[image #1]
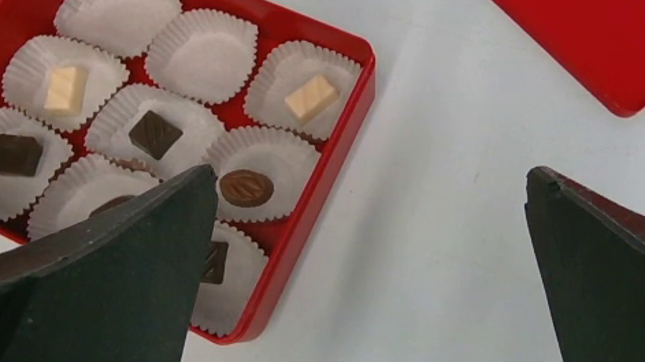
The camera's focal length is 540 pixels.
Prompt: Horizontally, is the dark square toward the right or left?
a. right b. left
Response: b

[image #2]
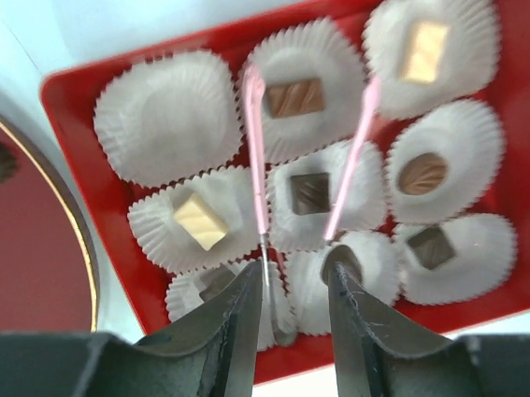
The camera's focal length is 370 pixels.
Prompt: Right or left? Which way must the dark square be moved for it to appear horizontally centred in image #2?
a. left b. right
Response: a

